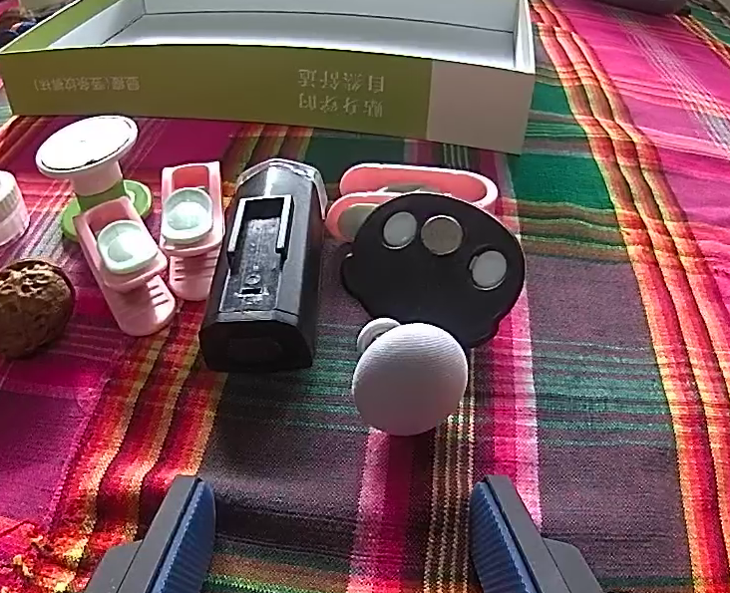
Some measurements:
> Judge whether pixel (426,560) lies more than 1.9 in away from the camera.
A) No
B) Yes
B
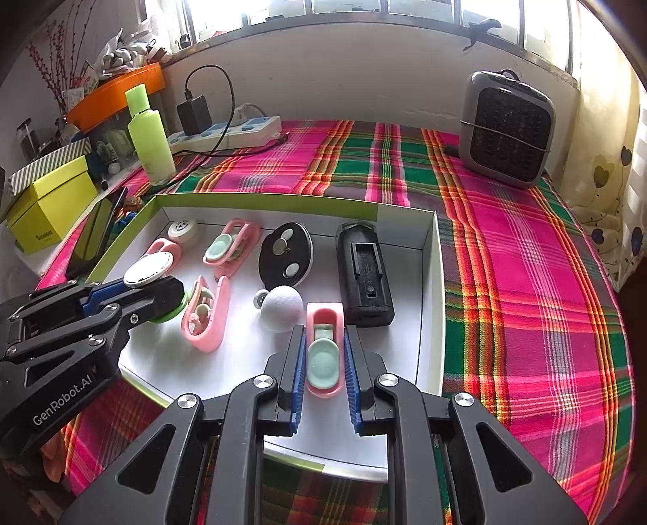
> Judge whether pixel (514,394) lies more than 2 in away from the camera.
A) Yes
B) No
A
